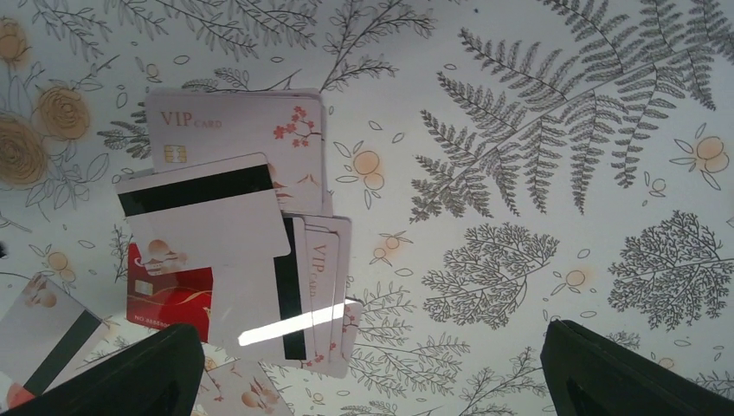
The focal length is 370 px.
To grasp the card seen at (x=197, y=208), the gripper must open about five centimetres.
The camera is separated from the card seen at (x=197, y=208) by nineteen centimetres.
